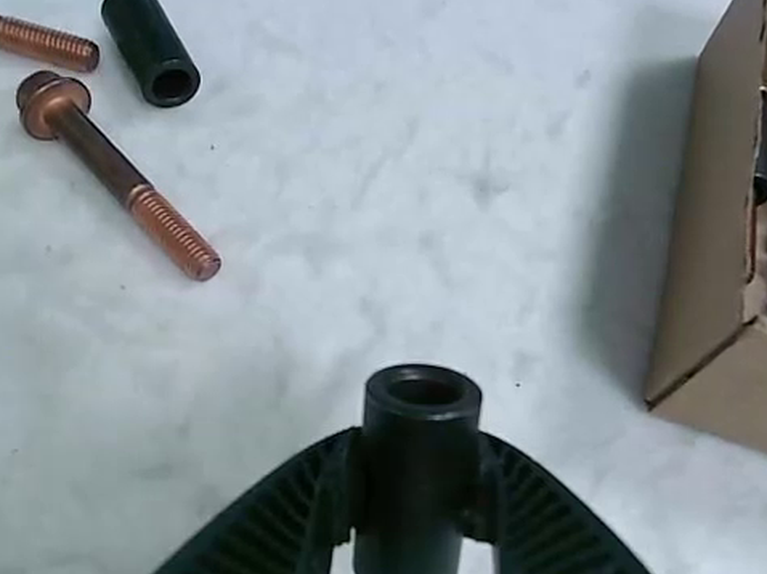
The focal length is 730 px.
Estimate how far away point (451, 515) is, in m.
0.12
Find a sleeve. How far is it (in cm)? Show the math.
Position in the image: (421, 507)
Opposite edges: (353, 483), (495, 483)
Size in the image = 495 - 353 = 142 px
Real size ≈ 2.4 cm
Distance from the camera = focal length * real size / size in the image = 730 * 2.4 / 142 = 12.3 cm
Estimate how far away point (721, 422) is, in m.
0.19
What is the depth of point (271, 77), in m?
0.24
